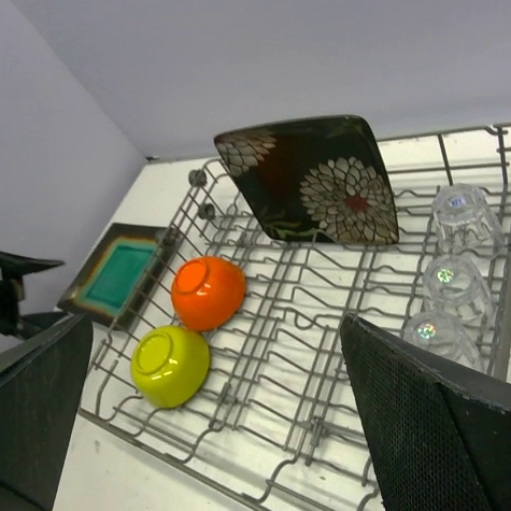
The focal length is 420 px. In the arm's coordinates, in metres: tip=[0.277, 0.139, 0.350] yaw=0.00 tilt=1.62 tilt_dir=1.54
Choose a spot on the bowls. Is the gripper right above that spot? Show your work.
Bowls: pixel (209, 293)
Spot straight below the gripper: (419, 507)
Offset right in the image ≈ -0.179 m
Offset up in the image ≈ 0.266 m
Image right, in the arm's axes = (cos(yaw), sin(yaw)) = (cos(0.00), sin(0.00)) = (1.000, 0.000)
Image up, in the arm's axes = (-sin(yaw), cos(yaw)) = (0.000, 1.000)
Move = offset right * image right + offset up * image up = -0.179 * (1.000, 0.000) + 0.266 * (0.000, 1.000) = (-0.179, 0.266) m
Goal = tip + move = (0.277, 0.139) + (-0.179, 0.266) = (0.098, 0.405) m
Distance to move = sqrt((-0.179)^2 + 0.266^2) = 0.321 m
Lined up (within 0.02 m)? 0.321 >= 0.02, so no
